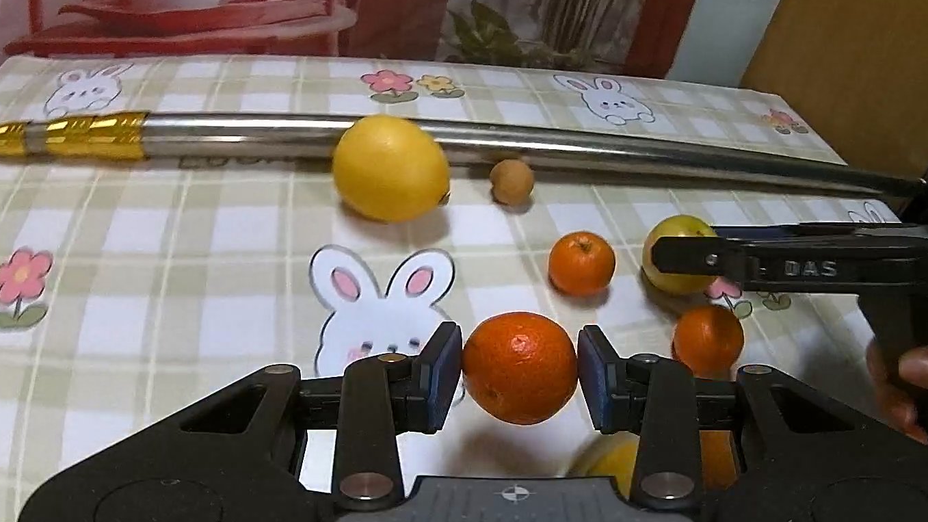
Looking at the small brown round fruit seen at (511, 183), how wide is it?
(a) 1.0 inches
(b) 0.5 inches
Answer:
a
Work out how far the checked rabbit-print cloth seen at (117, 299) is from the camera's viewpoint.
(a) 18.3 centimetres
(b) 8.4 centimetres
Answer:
a
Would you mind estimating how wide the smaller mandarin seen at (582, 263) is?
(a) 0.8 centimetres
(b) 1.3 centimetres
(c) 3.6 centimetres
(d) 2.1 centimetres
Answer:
c
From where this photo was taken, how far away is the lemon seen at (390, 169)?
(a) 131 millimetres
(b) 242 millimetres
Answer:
b
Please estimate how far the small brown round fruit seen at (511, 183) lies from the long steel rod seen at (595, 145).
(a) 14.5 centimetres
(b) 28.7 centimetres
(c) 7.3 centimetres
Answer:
c
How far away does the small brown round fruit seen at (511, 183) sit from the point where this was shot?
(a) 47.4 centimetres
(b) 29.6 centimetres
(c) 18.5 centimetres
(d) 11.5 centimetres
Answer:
b
